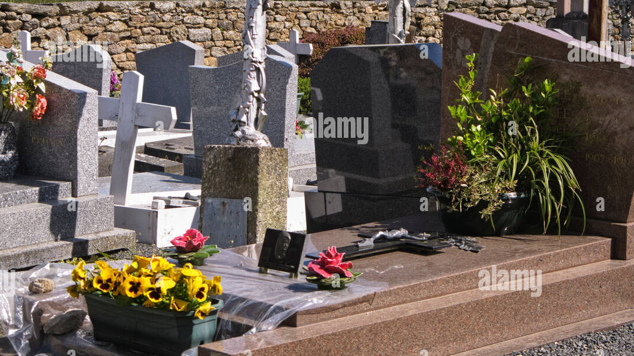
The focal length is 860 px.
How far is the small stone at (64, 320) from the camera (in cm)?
417.6
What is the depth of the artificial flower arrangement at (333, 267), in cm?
404.7
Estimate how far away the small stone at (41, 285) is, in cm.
450.4
